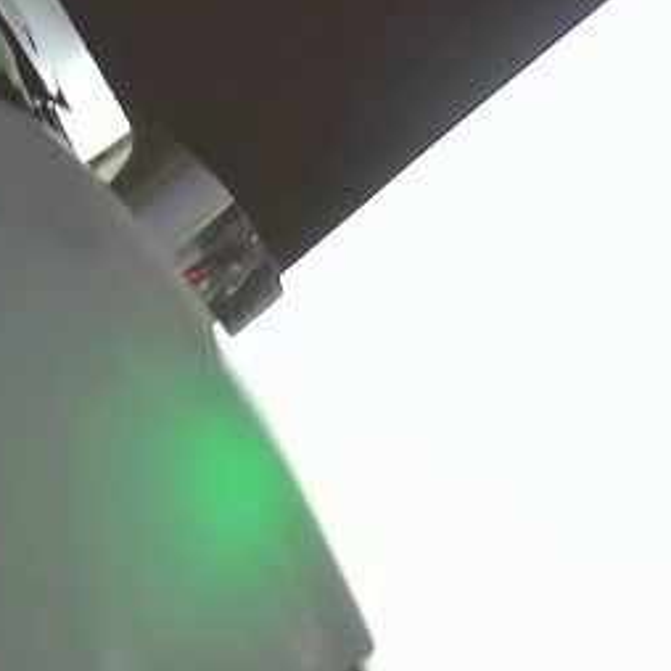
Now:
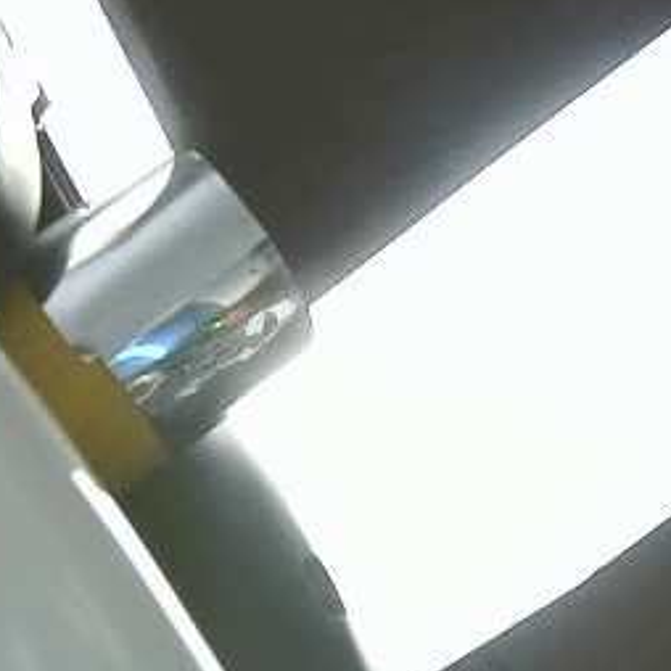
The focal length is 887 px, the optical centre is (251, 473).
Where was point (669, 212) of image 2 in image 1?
out of view
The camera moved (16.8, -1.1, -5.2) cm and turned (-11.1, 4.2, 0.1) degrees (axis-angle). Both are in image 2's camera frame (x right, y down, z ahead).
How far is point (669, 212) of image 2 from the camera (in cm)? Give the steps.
Match in image 1: out of view, so can't triangulate
Depth ≈ 49.6 cm
